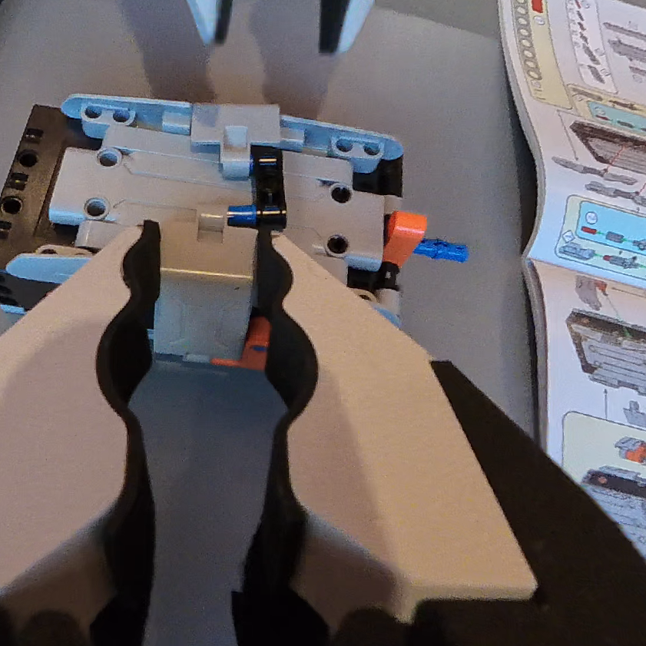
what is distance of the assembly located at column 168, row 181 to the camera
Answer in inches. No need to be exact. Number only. 6
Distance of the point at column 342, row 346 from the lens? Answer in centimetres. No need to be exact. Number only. 10
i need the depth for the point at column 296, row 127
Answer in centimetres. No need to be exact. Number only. 17
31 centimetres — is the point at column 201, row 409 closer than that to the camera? yep
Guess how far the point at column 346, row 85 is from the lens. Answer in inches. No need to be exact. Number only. 10
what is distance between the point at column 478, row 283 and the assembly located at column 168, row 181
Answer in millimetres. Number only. 132
